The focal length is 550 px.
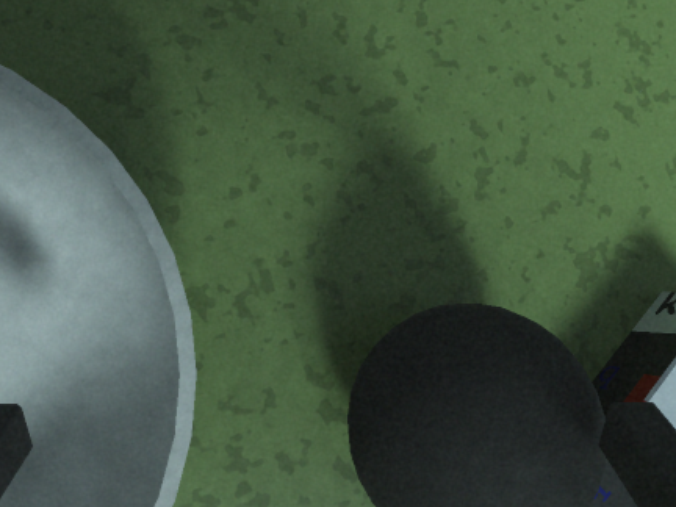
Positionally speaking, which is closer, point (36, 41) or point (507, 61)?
point (36, 41)

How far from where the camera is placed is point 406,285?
0.521ft

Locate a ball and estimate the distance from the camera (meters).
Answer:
(476, 432), 0.102 meters

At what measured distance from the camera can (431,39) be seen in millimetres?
168

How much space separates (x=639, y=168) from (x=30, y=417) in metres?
0.19

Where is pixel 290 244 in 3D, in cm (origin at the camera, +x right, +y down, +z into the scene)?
(-1.3, -0.2, 15.2)

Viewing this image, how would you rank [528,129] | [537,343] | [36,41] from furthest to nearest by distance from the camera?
1. [528,129]
2. [36,41]
3. [537,343]

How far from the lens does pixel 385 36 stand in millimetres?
165

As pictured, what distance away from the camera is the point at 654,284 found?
178 millimetres

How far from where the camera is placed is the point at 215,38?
153 millimetres

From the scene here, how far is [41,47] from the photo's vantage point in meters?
0.14

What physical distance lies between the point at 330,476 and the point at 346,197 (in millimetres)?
77

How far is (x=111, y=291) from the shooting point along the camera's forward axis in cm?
12.6

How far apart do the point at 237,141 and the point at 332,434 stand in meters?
0.09

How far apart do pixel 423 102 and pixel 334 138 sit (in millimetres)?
30

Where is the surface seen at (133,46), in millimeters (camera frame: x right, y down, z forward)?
(-55, -56, 147)

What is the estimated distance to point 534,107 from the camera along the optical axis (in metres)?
0.17

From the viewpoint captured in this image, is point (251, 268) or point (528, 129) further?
point (528, 129)
